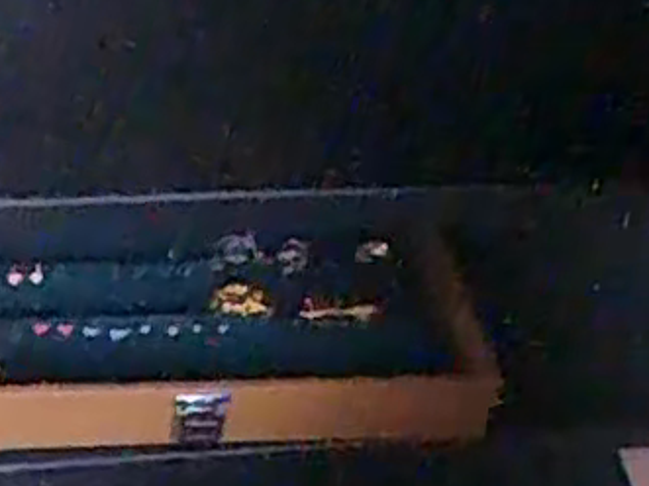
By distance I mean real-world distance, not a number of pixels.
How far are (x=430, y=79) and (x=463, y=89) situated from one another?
0.023m

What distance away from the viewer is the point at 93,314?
0.734 metres

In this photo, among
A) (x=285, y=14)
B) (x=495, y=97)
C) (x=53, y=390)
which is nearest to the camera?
(x=285, y=14)

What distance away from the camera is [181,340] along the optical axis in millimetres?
729

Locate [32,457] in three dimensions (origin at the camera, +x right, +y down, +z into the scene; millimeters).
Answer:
(-169, 125, 664)

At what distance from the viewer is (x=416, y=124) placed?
1.783ft

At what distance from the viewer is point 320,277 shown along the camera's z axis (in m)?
0.727

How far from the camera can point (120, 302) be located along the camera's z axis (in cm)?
73.5

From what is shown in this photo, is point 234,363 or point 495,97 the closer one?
point 495,97

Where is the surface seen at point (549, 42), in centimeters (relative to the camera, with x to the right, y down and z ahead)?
(9.5, -8.6, 51.6)

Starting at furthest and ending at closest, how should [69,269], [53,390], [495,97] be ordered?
[69,269], [53,390], [495,97]

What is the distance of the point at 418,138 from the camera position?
55.7cm

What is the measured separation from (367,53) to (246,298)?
0.298 m

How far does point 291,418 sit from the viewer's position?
27.41 inches

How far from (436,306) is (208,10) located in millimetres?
362

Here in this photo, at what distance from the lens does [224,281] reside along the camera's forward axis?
731mm

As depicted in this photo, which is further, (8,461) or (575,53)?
(8,461)

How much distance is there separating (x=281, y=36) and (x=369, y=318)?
1.080 ft

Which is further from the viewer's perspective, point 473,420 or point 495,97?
point 473,420

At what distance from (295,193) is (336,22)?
5.38 inches

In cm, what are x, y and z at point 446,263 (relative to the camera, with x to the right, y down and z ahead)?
(7.2, 1.2, 72.4)

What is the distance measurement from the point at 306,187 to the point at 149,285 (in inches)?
7.68

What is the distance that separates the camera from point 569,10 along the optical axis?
1.635 ft
